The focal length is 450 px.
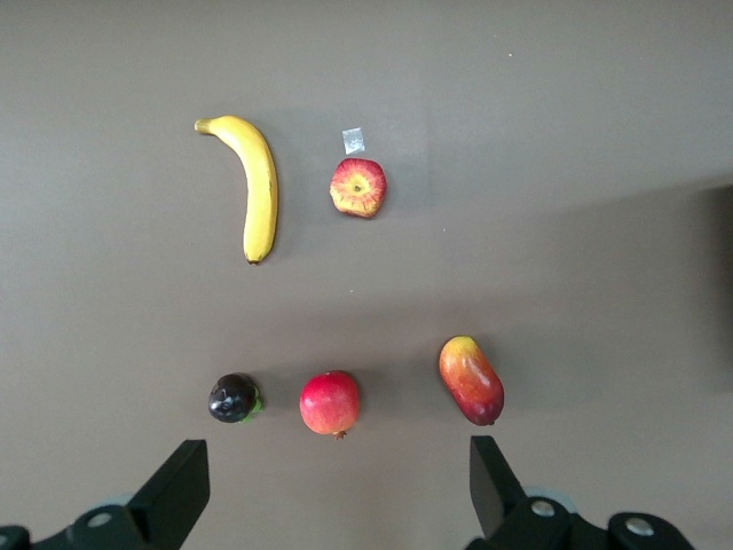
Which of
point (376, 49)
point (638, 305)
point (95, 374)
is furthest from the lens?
point (95, 374)

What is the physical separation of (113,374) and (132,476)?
0.519 feet

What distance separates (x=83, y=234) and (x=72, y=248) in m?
0.025

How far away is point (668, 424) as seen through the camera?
599 millimetres

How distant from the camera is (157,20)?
0.544 metres

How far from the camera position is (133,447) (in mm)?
642

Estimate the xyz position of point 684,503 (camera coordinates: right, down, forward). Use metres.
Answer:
(0.440, 0.313, 0.617)

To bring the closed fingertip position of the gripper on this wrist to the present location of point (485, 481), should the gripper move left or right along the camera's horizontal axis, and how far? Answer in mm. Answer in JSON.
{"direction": "right", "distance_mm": 46}

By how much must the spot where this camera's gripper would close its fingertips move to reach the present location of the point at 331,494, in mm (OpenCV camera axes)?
(-45, 248, 475)

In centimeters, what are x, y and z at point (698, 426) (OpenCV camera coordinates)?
(44.5, 19.9, 59.7)

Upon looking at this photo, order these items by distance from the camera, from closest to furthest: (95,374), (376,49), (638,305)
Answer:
(376,49), (638,305), (95,374)

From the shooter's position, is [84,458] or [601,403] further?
[84,458]

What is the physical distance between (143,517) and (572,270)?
56.2 cm

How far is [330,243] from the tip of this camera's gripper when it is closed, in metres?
0.433

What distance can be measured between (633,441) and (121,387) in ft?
2.362

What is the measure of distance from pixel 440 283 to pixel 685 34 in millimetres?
410

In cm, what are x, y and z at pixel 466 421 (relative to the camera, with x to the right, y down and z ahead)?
(13.3, 19.4, 60.9)

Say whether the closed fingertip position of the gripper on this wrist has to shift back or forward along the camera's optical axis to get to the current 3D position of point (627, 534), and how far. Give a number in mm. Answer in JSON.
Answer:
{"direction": "back", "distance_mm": 70}

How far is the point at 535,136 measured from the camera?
0.546m

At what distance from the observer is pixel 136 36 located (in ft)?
1.800

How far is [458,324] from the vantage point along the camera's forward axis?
0.589 metres

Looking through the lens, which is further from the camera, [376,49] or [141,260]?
[141,260]

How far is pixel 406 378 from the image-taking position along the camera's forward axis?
23.78 inches

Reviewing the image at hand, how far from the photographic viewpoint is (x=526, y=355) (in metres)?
0.592

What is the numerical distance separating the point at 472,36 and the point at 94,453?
771 mm

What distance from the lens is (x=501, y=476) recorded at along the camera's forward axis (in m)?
0.122

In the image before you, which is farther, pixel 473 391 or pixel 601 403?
pixel 601 403
